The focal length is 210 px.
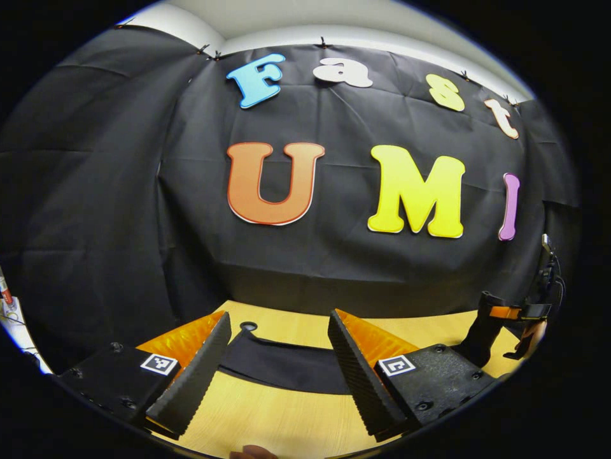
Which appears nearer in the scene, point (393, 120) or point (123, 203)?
point (123, 203)

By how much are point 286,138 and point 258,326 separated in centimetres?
69.4

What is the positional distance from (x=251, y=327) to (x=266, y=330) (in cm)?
5.0

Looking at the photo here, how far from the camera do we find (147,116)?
46.6 cm

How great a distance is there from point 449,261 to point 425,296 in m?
0.166

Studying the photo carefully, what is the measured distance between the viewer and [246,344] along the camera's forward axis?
0.440 meters

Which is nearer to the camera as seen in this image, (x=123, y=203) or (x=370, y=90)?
(x=123, y=203)

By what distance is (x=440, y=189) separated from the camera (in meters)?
0.552

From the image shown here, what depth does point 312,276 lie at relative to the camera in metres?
0.613

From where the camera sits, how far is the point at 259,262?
0.620 m

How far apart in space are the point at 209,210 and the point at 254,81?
63.9cm

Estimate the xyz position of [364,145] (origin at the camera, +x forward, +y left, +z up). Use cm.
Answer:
(58.4, -19.3, 30.2)

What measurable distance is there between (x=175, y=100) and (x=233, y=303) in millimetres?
1000

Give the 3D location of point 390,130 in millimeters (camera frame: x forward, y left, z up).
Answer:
(571, -294, 376)

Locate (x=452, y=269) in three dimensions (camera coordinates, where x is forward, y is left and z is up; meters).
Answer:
(0.552, -0.508, -0.148)

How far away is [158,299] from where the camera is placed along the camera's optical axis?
587 mm

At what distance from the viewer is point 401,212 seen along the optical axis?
0.577 m

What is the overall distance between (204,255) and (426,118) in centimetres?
99.5

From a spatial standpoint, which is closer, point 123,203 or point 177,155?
point 123,203

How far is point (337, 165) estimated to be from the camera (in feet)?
1.954

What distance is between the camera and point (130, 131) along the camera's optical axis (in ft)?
1.368
